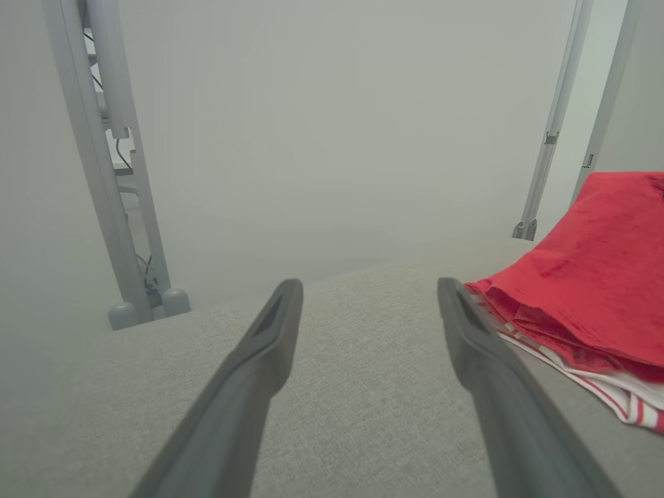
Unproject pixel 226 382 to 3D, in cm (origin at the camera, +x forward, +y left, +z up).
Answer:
(6.9, 2.1, -2.6)

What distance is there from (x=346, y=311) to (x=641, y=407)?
231mm

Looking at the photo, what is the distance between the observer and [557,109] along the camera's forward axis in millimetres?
866

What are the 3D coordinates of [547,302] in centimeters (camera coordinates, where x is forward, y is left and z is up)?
(24.4, -16.7, -4.2)

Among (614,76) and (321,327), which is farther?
(614,76)

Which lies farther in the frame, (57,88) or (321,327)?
(57,88)

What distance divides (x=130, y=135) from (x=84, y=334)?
316mm

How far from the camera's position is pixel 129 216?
0.546m

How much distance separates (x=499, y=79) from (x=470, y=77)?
0.095 meters

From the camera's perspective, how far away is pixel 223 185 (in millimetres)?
586

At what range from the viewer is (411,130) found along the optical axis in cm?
70.1

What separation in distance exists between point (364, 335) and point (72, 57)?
48.6cm

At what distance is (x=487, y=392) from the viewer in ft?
0.222

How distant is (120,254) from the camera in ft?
1.812

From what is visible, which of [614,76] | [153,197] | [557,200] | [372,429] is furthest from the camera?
[557,200]

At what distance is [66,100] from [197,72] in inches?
6.47

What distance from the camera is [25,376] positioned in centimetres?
25.5

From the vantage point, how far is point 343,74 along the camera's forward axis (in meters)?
0.602

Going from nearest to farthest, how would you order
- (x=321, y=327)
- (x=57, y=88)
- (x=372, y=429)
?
(x=372, y=429)
(x=321, y=327)
(x=57, y=88)

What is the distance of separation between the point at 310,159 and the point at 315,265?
21.8 cm

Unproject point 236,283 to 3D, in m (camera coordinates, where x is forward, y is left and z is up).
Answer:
(0.663, 0.177, -0.065)

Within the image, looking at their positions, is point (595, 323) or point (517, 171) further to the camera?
point (517, 171)

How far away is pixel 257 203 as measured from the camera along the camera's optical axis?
622 millimetres
